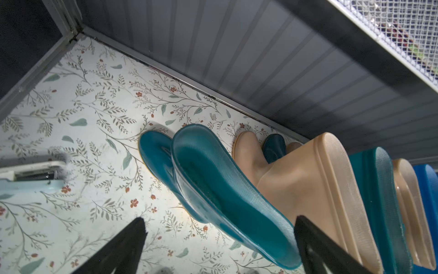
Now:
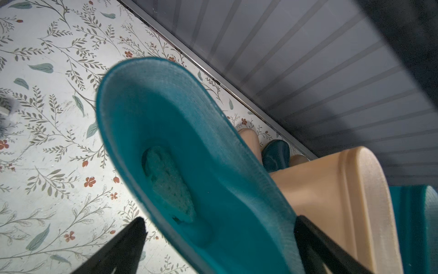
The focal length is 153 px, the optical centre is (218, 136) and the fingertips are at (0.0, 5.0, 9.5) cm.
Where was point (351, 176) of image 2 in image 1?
[322, 154]
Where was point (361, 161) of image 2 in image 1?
[327, 142]
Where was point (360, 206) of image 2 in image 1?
[330, 171]
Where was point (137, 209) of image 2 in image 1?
[174, 216]
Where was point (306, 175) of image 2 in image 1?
[296, 159]
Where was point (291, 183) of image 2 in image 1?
[288, 167]
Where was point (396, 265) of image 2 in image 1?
[359, 202]
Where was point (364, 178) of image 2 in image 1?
[331, 153]
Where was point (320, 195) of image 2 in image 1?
[306, 170]
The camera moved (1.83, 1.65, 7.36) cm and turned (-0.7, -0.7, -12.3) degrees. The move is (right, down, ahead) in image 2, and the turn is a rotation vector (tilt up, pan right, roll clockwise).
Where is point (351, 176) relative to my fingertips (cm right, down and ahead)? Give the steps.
In image 1: (322, 154)
Lens distortion: small
With the camera's turn undone = (322, 154) rotated by (0.7, 0.7, 12.3) degrees = (318, 174)
Parallax in x = 318 - 351 = -33 px
Pixels from centre = 318 - 218 = 100 px
Depth = (focal length × move right - pixels from centre × move ahead) / parallax = (153 × 1.83 - 100 × 7.36) / (-33) = (279.99 - 736) / (-33) = -456.01 / (-33) = 13.8 cm
Right of the camera ≈ 12.0 cm
Down from the camera ≈ 3.4 cm
From the fingertips = (right, down, depth) - fingertips = (12.0, 3.4, 13.8) - (0.0, 5.0, 9.5) = (12.0, -1.6, 4.3) cm
Between the fingers? no
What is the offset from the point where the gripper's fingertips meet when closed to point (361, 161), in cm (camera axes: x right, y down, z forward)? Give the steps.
In image 1: (327, 142)
Lens distortion: small
With the camera's turn undone = (327, 142) rotated by (0.7, 0.7, 12.3) degrees = (326, 164)
Parallax in x = 326 - 361 = -35 px
Pixels from centre = 326 - 218 = 108 px
Depth = (focal length × move right - pixels from centre × move ahead) / parallax = (153 × 1.83 - 108 × 7.36) / (-35) = (279.99 - 794.88) / (-35) = -514.89 / (-35) = 14.7 cm
Right of the camera ≈ 13.7 cm
Down from the camera ≈ 2.2 cm
From the fingertips = (right, down, depth) - fingertips = (13.7, 2.2, 14.7) - (0.0, 5.0, 9.5) = (13.7, -2.8, 5.2) cm
Between the fingers? no
